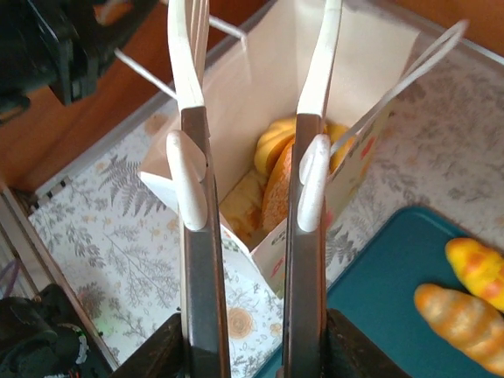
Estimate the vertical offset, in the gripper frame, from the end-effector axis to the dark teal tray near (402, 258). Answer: 17.9 cm down
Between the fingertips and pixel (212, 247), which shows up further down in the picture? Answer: The fingertips
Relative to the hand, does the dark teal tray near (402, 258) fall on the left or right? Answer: Right
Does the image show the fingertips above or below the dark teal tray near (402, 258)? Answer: Below
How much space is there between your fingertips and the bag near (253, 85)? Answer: 27.1 cm
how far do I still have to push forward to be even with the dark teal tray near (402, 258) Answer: 29.5 cm
